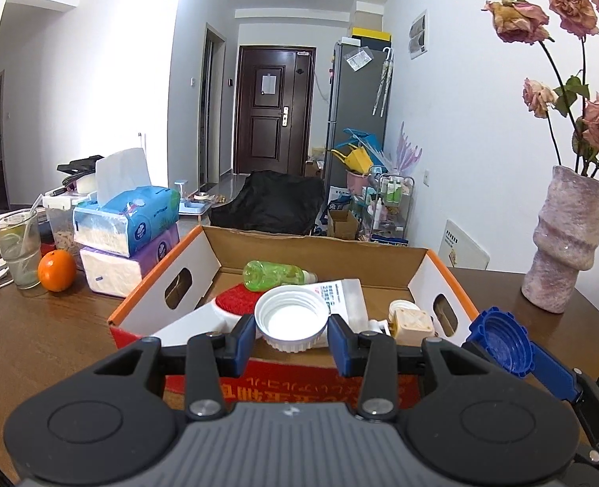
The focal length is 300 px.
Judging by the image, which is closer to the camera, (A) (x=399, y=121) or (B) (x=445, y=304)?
(B) (x=445, y=304)

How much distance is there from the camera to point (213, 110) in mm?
3464

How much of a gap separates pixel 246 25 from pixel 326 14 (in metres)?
1.209

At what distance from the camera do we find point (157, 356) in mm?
81

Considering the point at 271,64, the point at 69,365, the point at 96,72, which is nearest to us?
the point at 69,365

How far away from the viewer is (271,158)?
14.539 ft

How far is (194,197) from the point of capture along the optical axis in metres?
2.793

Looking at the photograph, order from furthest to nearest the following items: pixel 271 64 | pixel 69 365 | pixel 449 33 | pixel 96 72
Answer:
1. pixel 271 64
2. pixel 96 72
3. pixel 449 33
4. pixel 69 365

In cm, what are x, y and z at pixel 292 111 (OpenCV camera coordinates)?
(-9.3, -197.6, 411.8)

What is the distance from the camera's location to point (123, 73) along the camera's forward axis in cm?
200.3

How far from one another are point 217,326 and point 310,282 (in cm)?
18.9

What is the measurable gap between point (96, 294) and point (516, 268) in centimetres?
109.9

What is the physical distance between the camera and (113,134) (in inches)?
88.04

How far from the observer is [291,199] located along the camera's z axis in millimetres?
1588

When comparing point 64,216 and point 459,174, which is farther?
point 459,174

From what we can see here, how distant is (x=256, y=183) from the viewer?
164.1cm

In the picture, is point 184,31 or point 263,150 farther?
point 263,150

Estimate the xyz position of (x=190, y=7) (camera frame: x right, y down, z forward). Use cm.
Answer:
(-103.0, -227.8, 201.4)

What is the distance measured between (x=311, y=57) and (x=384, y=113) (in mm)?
2016

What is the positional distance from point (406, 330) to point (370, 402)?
24.4 centimetres

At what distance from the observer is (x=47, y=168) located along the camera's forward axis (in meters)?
2.365

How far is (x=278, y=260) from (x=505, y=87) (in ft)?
3.618

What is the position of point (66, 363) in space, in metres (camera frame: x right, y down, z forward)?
(-0.239, 0.122, 0.214)
